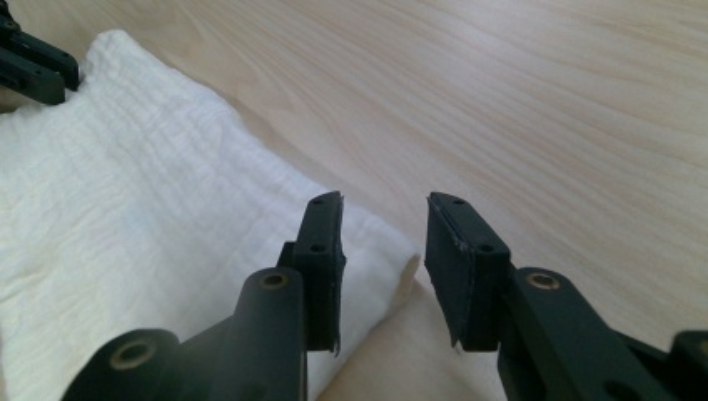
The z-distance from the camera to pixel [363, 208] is 155 mm.
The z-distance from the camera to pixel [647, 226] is 131 mm.
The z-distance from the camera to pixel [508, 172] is 154 mm.
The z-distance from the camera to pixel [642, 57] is 173 mm.
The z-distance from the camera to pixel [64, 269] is 163 mm.
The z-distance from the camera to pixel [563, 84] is 173 mm.
